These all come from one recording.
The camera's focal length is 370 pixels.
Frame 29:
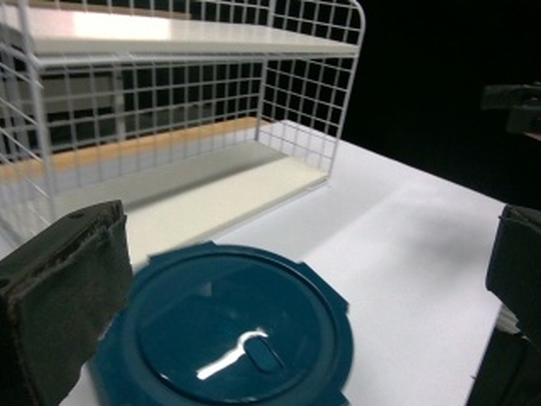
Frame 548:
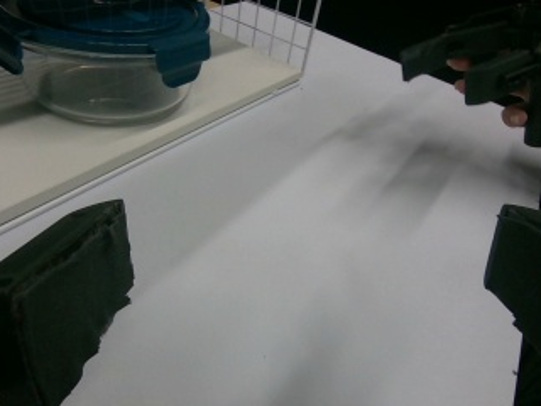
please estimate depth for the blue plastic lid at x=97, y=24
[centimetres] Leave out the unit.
23.8
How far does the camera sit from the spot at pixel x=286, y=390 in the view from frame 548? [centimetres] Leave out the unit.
17.0
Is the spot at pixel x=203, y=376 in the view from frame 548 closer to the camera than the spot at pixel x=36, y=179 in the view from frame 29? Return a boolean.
true
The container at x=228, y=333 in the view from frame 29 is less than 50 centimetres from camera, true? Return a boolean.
true
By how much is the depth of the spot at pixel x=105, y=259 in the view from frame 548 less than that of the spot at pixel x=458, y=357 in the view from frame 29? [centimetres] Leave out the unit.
22.7
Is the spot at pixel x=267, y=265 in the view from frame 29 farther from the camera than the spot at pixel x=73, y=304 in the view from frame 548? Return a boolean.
true
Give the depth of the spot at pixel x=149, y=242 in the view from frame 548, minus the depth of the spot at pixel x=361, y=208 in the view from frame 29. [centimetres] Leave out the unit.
-29.3
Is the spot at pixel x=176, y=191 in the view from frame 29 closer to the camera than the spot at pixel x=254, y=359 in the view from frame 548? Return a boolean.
false
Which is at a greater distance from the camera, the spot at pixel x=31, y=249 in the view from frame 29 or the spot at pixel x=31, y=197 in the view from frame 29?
spot at pixel x=31, y=197 in the view from frame 29
